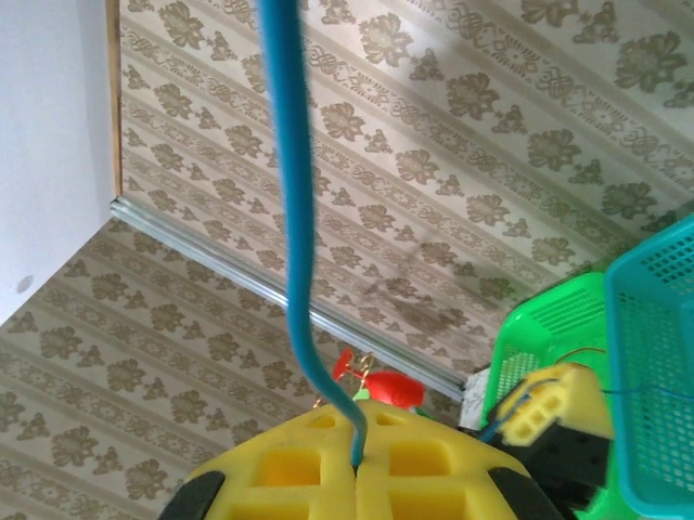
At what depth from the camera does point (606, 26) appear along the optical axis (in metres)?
0.457

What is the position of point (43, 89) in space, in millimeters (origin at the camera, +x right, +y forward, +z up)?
(-1373, 1876, 764)

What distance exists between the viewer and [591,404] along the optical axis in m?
0.243

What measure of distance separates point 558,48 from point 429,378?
0.807 m

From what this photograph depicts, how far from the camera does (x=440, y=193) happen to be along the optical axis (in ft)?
2.270

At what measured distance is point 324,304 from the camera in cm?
104.0

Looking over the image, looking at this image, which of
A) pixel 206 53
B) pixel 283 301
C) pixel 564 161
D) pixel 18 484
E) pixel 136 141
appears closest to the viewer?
pixel 564 161

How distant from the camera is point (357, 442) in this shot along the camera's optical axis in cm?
6.7

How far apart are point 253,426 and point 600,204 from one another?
0.753 meters

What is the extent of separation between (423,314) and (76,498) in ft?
2.380

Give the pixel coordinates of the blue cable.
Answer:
[291,217]

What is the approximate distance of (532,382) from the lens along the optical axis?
0.887ft

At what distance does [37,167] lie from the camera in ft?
6.863

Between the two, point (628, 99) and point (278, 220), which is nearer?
point (628, 99)

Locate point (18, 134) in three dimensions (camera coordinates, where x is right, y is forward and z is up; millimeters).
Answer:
(-1515, 1914, 571)

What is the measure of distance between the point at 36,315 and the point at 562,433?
3.006ft

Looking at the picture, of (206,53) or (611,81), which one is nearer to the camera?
(611,81)

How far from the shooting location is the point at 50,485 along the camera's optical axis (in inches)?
27.36
